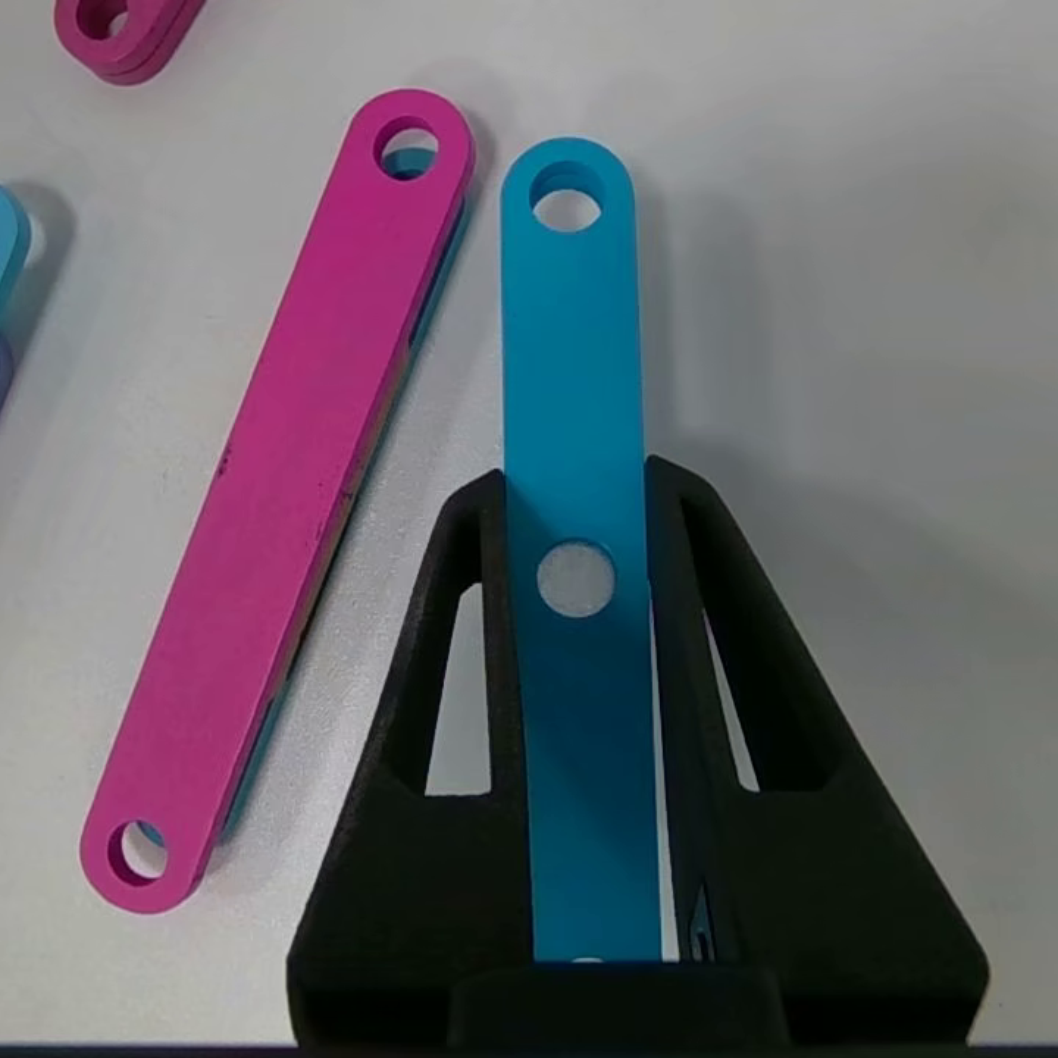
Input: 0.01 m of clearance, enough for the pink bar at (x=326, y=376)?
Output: No
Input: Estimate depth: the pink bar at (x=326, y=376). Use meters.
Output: Roughly 0.141 m.
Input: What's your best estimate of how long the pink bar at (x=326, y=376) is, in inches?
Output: Maybe 5.1 in.
